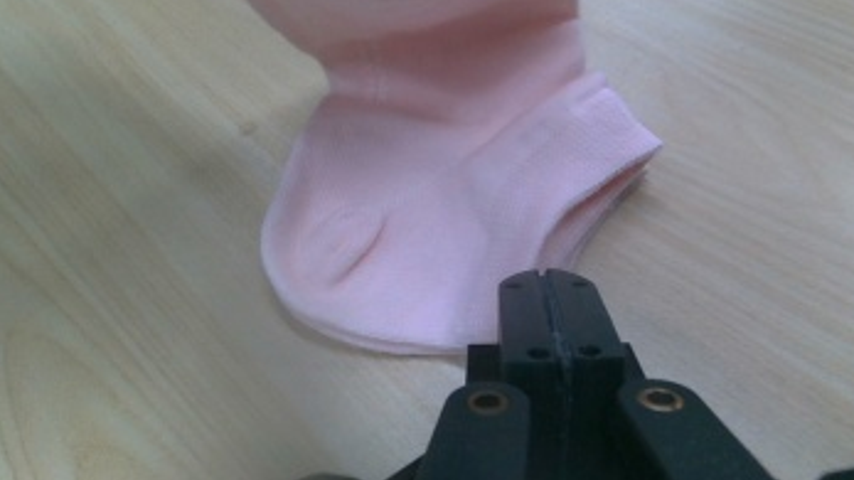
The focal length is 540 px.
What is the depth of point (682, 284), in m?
0.129
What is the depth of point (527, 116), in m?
0.147
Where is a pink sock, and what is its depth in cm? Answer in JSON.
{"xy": [473, 148], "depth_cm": 14.4}
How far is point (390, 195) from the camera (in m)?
0.140
